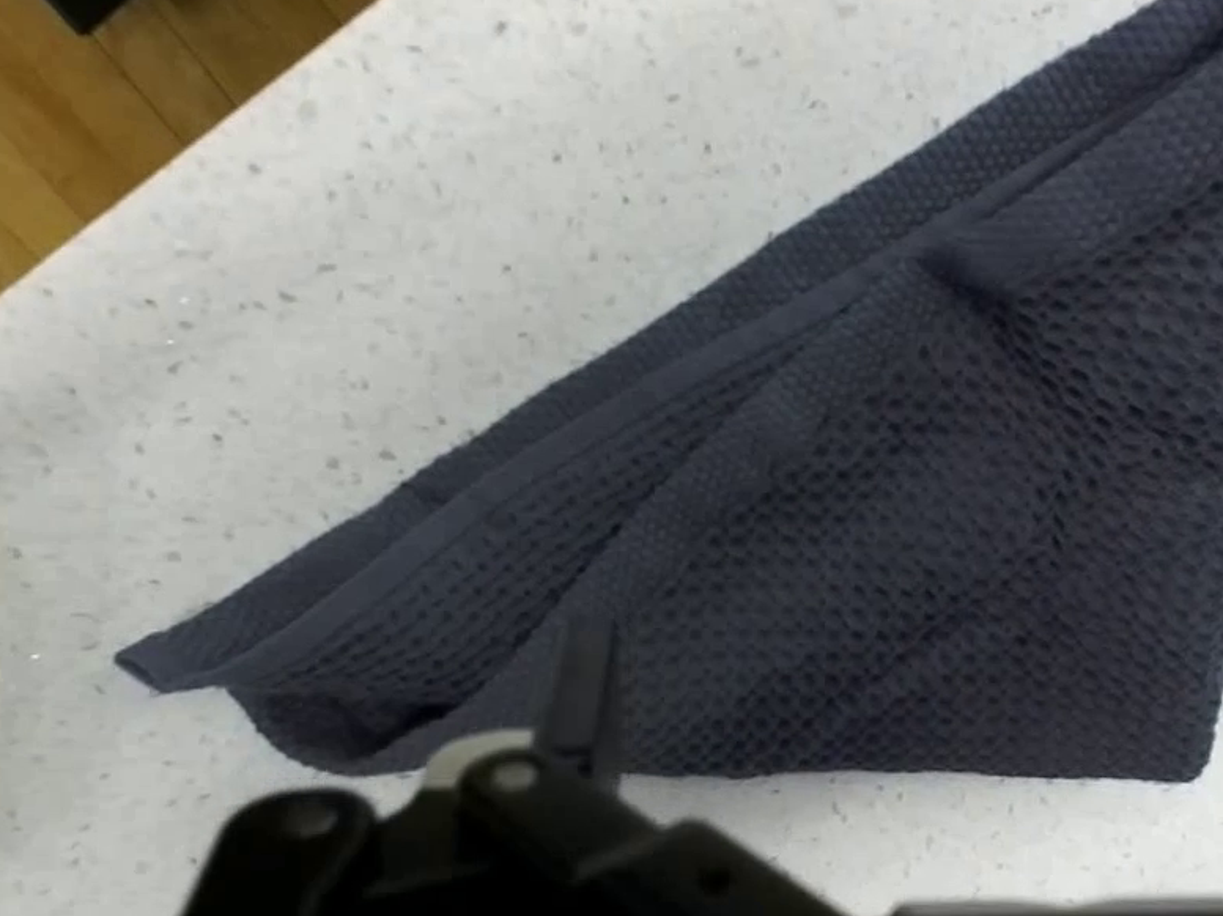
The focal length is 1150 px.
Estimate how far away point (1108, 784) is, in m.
0.332
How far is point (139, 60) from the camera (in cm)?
100.1
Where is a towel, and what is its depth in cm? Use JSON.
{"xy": [893, 572], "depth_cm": 28.0}
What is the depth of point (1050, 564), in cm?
27.0
